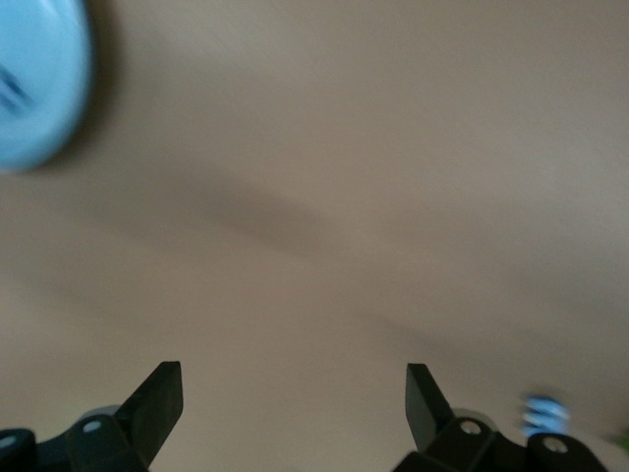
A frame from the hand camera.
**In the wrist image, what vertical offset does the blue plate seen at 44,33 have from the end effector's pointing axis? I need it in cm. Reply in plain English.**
The tool-frame vertical offset from the gripper line to the blue plate seen at 44,33 comes out to 20.2cm up.

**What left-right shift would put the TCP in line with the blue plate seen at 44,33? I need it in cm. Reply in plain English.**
The horizontal offset in the image from the tool tip to the blue plate seen at 44,33 is 18.9cm left.

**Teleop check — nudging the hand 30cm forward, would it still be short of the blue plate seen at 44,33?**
no

